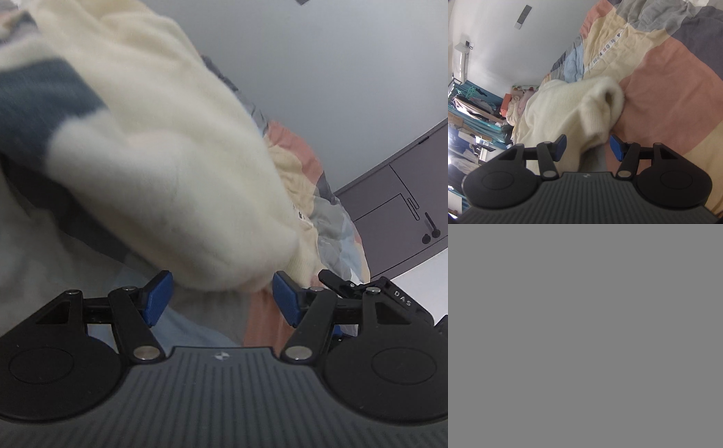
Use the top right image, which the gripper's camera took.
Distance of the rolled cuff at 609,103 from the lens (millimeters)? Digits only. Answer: 223
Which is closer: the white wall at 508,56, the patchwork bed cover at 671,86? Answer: patchwork bed cover
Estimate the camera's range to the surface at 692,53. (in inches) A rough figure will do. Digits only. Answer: 6
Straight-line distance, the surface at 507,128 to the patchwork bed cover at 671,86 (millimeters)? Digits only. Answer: 2331
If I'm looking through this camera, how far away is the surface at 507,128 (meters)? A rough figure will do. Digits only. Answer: 1.89
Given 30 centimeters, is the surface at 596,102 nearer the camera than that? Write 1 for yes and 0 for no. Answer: 1
